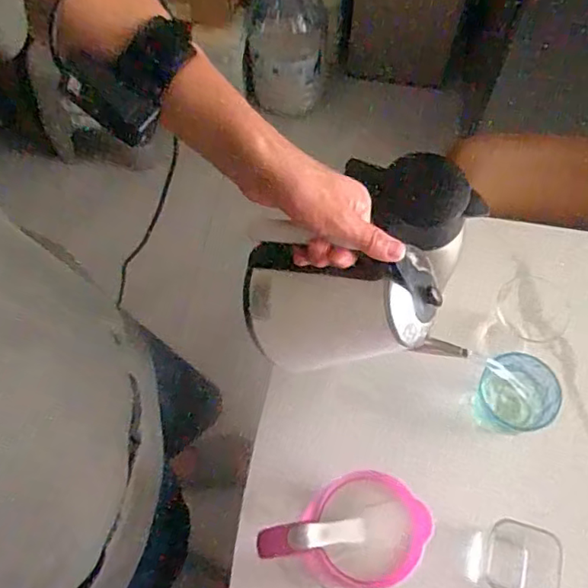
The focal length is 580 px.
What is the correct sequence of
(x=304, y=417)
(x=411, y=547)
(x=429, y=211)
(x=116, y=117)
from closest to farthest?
(x=116, y=117)
(x=411, y=547)
(x=429, y=211)
(x=304, y=417)

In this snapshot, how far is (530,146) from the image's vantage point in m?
0.836

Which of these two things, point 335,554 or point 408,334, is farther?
point 408,334

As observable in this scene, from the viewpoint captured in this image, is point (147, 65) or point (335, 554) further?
point (335, 554)

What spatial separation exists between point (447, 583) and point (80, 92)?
1.985 feet

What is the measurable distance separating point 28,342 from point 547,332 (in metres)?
0.645

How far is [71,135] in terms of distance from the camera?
1.379 ft

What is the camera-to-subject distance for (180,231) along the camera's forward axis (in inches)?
21.04

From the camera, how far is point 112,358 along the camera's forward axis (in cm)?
45.6

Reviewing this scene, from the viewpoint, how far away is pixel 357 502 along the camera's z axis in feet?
1.574

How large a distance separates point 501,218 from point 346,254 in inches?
18.41

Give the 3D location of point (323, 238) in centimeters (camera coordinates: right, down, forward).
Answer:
(2.4, -4.6, 47.9)

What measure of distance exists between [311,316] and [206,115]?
0.216 meters

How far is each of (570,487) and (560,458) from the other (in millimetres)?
35

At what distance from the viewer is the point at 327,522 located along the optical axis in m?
0.465

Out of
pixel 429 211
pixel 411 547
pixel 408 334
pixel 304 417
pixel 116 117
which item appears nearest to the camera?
pixel 116 117

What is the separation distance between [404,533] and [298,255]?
0.244 m

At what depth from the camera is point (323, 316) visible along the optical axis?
548 millimetres

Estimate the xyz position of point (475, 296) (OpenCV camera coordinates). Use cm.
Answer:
(24.1, 0.4, 76.8)

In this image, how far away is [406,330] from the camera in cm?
51.6

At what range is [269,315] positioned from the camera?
0.559 m

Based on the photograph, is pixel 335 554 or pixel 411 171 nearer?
pixel 335 554

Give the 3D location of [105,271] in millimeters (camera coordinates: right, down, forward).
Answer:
(-179, -21, 548)
